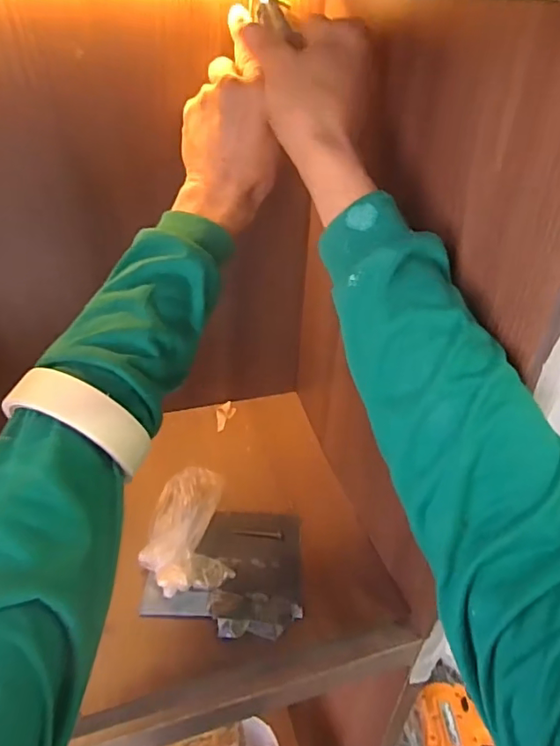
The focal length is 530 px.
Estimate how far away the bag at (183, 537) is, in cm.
49.4
